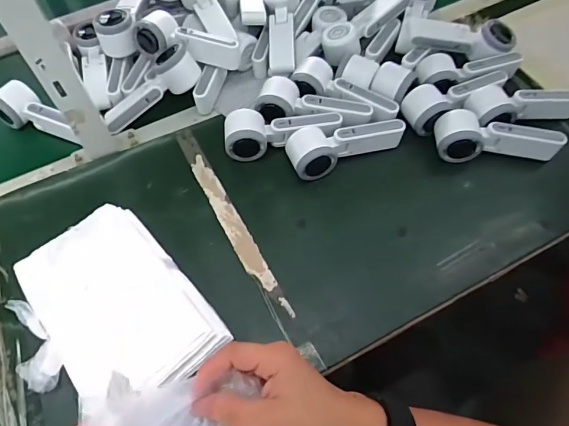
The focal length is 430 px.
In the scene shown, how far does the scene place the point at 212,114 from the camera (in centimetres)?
66.3

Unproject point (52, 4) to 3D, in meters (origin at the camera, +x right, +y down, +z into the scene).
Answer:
(-0.566, -0.510, 1.030)

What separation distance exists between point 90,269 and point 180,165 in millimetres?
199

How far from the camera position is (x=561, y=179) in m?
0.622

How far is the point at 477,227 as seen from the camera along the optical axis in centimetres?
58.9

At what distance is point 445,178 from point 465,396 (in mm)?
774

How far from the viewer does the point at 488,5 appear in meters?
0.765

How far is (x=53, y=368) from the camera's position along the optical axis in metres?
0.435

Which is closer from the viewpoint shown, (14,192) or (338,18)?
(14,192)

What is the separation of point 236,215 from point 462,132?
1.055 feet

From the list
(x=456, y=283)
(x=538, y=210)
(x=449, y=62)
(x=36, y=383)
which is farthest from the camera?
(x=449, y=62)

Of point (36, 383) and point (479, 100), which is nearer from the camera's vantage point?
point (36, 383)

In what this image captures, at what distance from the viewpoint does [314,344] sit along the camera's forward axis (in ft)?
1.639

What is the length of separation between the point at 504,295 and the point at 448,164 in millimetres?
835

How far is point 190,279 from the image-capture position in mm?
524

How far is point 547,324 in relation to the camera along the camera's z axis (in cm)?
113.8

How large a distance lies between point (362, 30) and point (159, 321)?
0.534 metres

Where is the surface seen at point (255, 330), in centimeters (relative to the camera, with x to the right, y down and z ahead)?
(-3.4, 13.7, 49.8)

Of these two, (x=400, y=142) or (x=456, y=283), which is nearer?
(x=456, y=283)

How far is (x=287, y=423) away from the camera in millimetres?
321

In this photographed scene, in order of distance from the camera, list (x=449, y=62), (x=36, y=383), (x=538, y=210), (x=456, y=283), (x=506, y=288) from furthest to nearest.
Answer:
(x=506, y=288) > (x=449, y=62) > (x=538, y=210) > (x=456, y=283) > (x=36, y=383)

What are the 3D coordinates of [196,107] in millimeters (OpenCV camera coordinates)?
(-137, -164, 659)

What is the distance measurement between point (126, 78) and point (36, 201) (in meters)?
0.236
